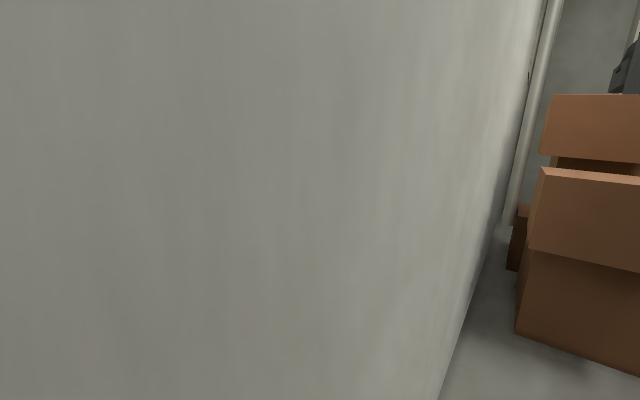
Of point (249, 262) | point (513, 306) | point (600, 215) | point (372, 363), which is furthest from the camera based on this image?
point (513, 306)

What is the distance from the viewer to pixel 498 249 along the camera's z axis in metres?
2.715

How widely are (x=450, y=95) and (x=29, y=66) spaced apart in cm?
43.6

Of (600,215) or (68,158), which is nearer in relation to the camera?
(68,158)

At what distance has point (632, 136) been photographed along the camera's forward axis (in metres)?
1.401

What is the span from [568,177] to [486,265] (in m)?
1.329

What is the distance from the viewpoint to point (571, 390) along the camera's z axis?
121.8cm

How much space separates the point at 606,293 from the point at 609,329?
16.3 centimetres

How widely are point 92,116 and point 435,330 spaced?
0.804 meters

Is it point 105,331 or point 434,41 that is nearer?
point 105,331

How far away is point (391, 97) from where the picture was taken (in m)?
0.244

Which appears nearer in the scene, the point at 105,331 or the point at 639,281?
the point at 105,331

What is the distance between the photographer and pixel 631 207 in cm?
111.9

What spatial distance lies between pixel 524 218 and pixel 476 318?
95.6cm

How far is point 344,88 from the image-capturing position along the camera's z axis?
182 millimetres

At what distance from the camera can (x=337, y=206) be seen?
20.2 cm

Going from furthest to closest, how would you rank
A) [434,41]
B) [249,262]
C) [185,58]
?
1. [434,41]
2. [249,262]
3. [185,58]

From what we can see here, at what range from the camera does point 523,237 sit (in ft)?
7.257

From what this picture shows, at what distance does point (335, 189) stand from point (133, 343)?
0.426 ft

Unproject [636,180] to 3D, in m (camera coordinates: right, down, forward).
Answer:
(1.287, -0.079, 1.253)

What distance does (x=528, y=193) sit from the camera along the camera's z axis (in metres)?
4.579

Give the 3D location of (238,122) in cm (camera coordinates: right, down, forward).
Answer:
(-3.2, -3.0, 12.0)

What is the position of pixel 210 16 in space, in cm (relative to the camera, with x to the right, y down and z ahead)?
(-3.6, -6.1, 10.2)
